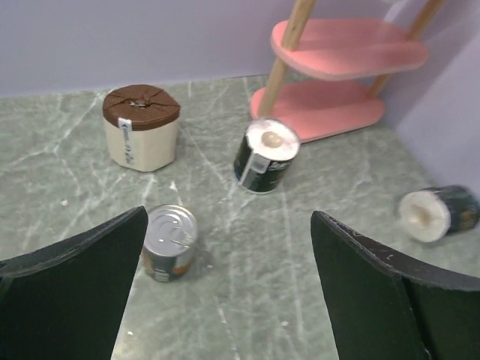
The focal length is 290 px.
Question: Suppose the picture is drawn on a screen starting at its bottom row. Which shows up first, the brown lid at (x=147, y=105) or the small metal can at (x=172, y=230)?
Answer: the small metal can

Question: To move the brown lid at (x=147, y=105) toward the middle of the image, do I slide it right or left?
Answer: right

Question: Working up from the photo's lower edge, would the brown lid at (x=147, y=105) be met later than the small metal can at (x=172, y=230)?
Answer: yes

